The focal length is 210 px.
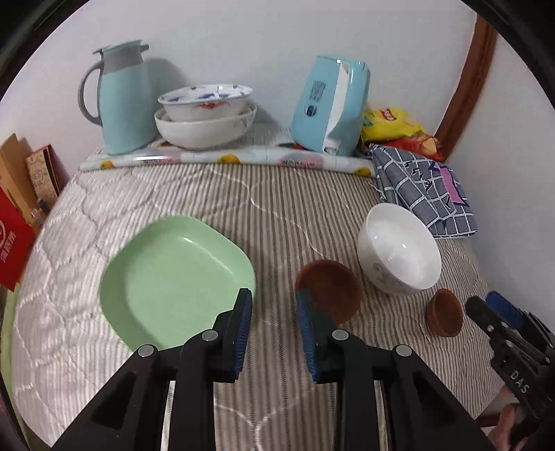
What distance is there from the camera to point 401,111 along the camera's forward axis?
38.2cm

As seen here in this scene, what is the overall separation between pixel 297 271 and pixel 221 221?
0.379ft

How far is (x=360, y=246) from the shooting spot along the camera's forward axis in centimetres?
22.9

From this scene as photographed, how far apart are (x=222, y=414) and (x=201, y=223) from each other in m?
0.193

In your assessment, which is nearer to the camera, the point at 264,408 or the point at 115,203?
the point at 264,408

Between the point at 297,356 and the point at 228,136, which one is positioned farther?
the point at 228,136

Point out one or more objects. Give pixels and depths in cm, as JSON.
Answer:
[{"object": "white bowl", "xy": [399, 249], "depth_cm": 25.8}, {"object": "blue jug", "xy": [121, 96], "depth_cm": 24.4}]

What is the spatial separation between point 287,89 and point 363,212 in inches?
13.10

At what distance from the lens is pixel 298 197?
0.316m

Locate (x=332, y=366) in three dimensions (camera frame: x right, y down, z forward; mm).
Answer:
(21, 46, 66)

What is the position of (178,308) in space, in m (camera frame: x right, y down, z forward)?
(-0.094, 0.067, 0.188)

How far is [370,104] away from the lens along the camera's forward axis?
1.402 feet

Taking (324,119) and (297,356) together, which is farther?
(324,119)

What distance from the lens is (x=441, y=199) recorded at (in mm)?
335

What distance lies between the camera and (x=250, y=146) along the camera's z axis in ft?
1.168

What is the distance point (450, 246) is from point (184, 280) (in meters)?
0.460

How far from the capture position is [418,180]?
0.333 meters

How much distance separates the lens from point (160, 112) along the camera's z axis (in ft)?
1.024
